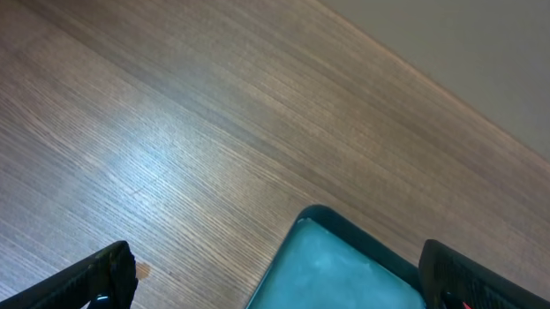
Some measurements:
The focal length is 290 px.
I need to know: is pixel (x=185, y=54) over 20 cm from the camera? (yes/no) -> yes
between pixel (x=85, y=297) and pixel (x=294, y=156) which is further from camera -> pixel (x=294, y=156)
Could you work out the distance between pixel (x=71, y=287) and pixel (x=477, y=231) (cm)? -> 42.4
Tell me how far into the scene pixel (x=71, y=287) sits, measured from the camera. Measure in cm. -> 6.8
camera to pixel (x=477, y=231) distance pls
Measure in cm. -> 35.6
